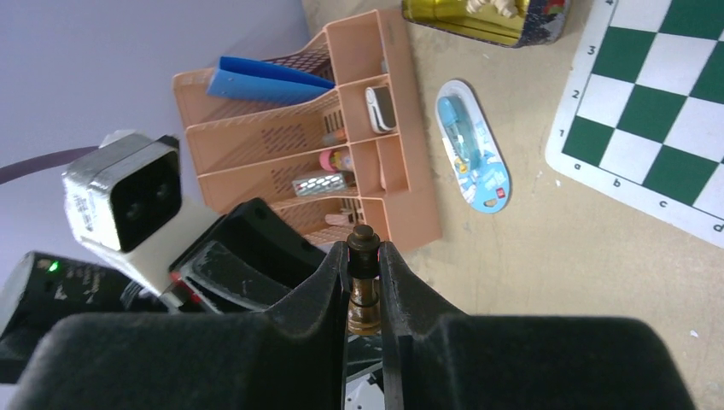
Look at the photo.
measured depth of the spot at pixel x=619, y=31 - 289 mm
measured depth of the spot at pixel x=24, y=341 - 180 mm
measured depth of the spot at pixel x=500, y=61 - 388 mm
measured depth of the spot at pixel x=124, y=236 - 164 mm
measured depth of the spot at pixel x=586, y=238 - 360 mm
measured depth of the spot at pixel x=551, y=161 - 369 mm
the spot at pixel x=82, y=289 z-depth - 198 mm
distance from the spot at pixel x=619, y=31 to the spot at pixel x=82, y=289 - 408 mm
